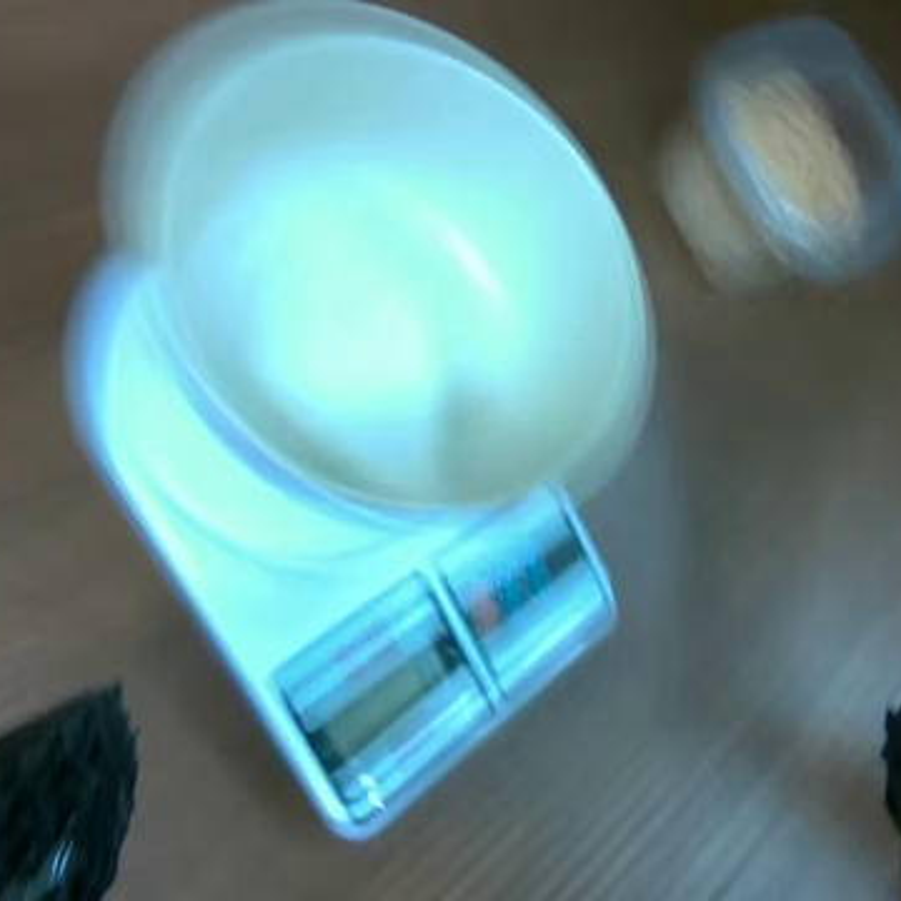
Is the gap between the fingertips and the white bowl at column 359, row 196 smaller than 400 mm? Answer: yep
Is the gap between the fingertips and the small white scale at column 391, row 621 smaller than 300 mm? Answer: yep
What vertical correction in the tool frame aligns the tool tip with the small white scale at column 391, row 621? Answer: down 114 mm
